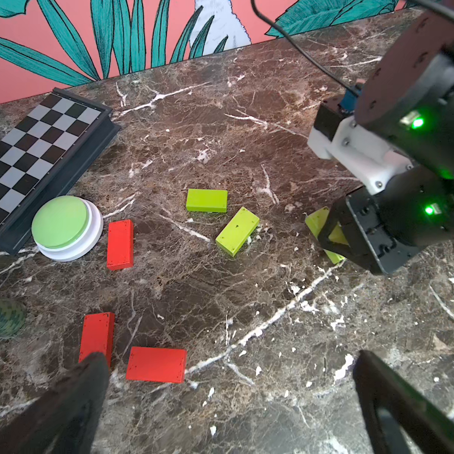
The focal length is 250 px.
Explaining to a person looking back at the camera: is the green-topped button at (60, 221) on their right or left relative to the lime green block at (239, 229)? right
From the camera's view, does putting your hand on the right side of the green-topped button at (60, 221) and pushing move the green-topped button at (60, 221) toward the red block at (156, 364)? no
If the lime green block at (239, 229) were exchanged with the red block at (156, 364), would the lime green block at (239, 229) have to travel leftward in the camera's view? yes
